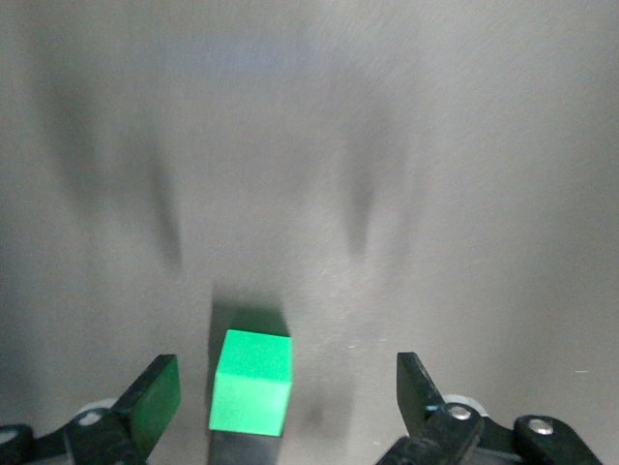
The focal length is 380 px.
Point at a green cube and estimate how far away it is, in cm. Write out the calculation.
Position in the image: (251, 382)
Endpoints: (246, 433), (258, 332)
Span in pixels = √((258 - 246)² + (433 - 332)²) = 102 px
Real span ≈ 4.9 cm
Depth = focal length × real span / span in pixels = 380 × 4.9 / 102 = 18.3 cm
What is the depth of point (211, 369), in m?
0.21
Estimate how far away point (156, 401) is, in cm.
12.9
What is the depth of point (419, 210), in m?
0.19
